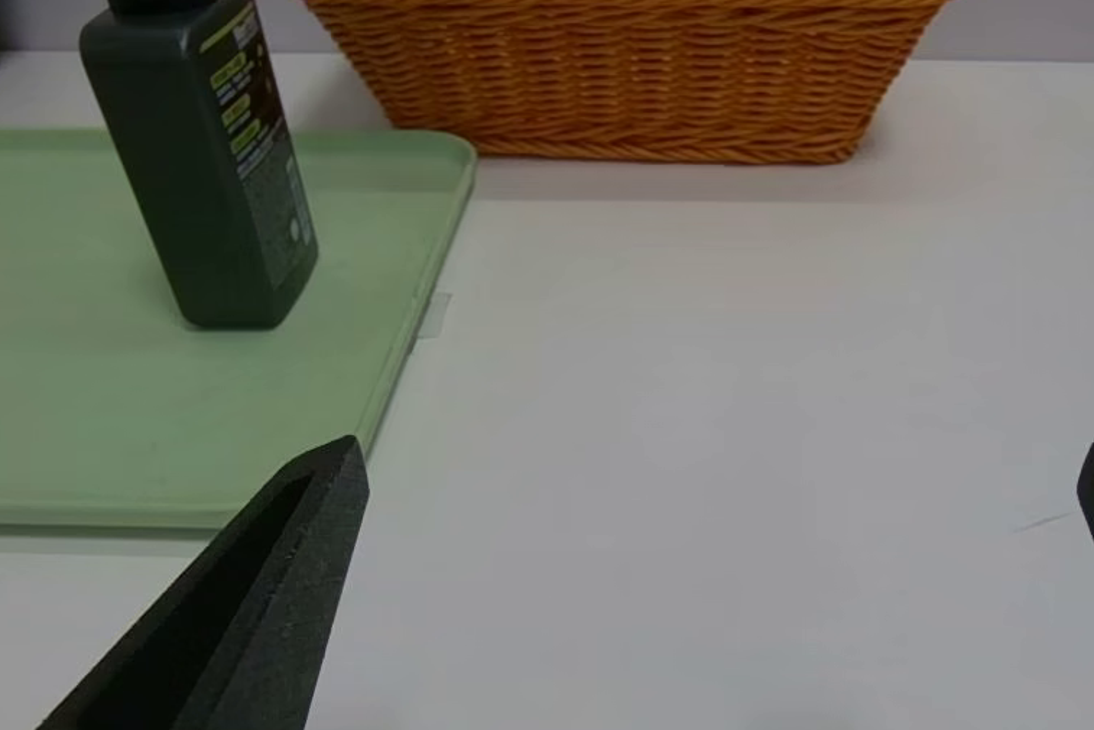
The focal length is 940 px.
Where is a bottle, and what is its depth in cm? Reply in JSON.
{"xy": [172, 49], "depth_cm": 27.1}
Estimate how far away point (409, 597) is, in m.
0.25
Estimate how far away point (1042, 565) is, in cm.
25.8
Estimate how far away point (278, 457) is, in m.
0.29
